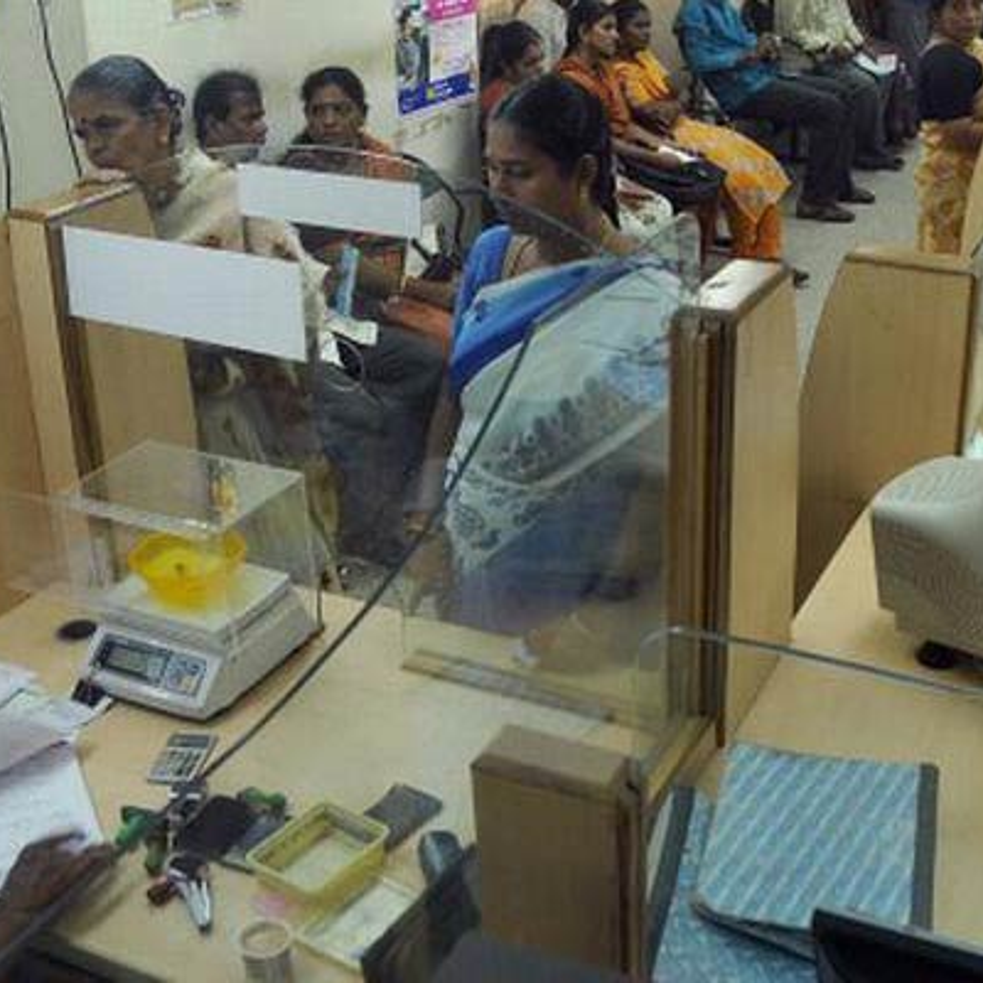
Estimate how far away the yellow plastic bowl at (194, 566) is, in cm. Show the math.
Edge pixels: (129, 559), (245, 559)
Physical span: about 15.9 cm
Span in the image = 245 - 129 = 116 px
Focal length: about 1600 px
Distance from the camera = focal length * physical span / span in the image = 1600 * 15.9 / 116 = 219.3 cm
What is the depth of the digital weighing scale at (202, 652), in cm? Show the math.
Edge pixels: (89, 648), (322, 627)
Physical span: about 31.4 cm
Span in the image = sqrt((322 - 89)^2 + (648 - 627)^2) = 234 px
Distance from the camera = focal length * physical span / span in the image = 1600 * 31.4 / 234 = 214.7 cm
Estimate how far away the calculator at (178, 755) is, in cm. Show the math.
Edge pixels: (198, 731), (164, 786)
Physical span: about 8.1 cm
Span in the image = sqrt((198 - 164)^2 + (786 - 731)^2) = 65 px
Distance from the camera = focal length * physical span / span in the image = 1600 * 8.1 / 65 = 199.4 cm
